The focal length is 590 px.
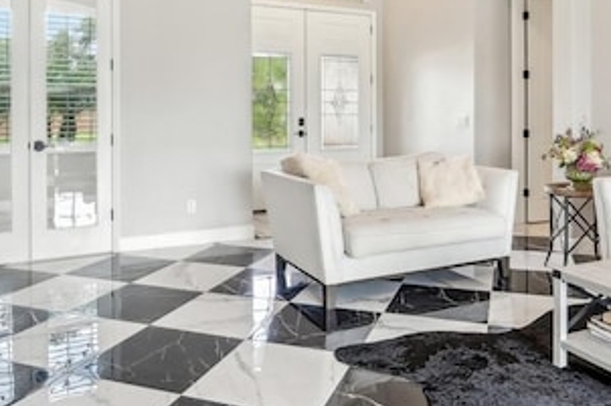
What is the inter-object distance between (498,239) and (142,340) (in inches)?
86.1

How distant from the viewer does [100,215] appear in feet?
15.1

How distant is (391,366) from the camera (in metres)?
2.69

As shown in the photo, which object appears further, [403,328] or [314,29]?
[314,29]

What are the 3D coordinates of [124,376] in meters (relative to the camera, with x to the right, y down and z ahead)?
(-0.76, 0.71, 2.65)

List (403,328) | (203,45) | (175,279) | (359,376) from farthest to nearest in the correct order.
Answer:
(203,45) > (175,279) > (403,328) > (359,376)

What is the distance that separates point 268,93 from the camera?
6.37 metres

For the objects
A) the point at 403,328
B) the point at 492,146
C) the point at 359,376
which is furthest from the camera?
the point at 492,146

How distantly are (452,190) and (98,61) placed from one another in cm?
280

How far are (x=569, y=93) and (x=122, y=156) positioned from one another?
3.52m

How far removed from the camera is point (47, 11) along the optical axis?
165 inches

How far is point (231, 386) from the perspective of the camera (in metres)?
2.54

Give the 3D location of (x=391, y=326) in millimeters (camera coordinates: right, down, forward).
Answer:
(452, 622, 3166)

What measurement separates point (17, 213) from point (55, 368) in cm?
203

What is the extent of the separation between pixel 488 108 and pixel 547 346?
10.4 ft

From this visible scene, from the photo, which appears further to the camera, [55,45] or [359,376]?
[55,45]

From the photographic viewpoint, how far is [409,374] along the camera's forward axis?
2.62 meters

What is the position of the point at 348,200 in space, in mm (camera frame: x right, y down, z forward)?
(268, -28, 3593)

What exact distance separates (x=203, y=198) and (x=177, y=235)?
14.1 inches

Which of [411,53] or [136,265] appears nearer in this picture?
[136,265]

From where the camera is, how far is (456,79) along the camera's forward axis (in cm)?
567

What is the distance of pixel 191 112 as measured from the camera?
4.80 metres

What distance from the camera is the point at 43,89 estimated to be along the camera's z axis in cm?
427
